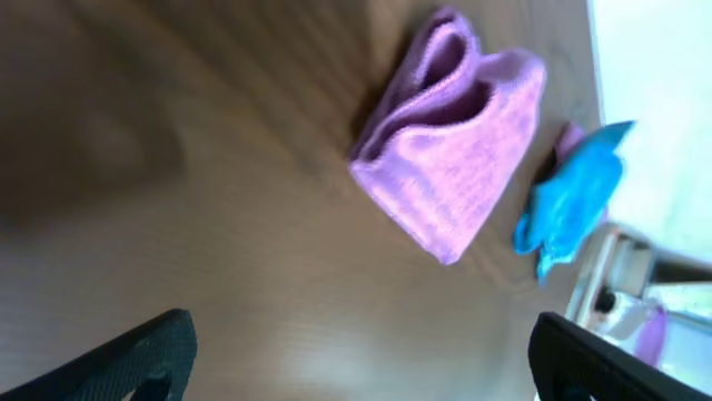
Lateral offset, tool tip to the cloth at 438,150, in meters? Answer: 0.044 meters to the right.
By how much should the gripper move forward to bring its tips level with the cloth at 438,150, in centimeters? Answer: Looks like 11.6 centimeters.
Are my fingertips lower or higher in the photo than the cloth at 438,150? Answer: The fingertips are lower in the photo.
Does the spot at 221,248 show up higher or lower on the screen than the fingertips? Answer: In the camera image, the spot at 221,248 appears higher than the fingertips.
